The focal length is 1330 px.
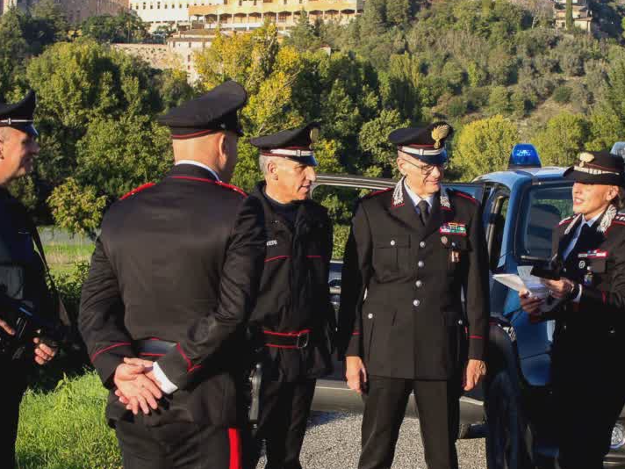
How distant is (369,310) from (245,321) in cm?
199

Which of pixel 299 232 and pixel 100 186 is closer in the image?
pixel 299 232

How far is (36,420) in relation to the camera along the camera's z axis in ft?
31.6

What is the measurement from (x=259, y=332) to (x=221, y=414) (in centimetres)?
148

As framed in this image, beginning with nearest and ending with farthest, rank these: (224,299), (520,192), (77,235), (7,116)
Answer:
(224,299), (7,116), (520,192), (77,235)

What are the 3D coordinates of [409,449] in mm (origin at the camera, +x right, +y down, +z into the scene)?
(667, 1477, 9115)

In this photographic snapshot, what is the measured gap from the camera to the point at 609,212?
18.8 ft

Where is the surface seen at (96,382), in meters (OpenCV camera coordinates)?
(-1.84, 1.27, 11.59)

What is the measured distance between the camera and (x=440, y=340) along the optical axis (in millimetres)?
6004

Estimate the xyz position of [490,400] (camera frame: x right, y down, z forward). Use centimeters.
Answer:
(99, 92, 735)

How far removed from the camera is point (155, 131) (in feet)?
256

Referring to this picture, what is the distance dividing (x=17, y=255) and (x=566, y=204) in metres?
3.84

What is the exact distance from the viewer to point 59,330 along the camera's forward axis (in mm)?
5517

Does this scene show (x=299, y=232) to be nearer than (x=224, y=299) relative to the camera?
No

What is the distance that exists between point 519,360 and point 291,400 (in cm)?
140

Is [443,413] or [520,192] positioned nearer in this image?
[443,413]

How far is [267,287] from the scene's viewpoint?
18.0ft

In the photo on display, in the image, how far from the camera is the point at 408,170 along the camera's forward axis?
617 cm

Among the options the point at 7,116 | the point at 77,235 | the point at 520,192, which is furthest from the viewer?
the point at 77,235

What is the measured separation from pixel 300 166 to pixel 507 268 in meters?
2.11

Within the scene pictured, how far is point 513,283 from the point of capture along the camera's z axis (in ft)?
17.9

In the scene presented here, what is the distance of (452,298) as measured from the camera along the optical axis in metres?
6.07

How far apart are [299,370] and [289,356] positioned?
0.28ft
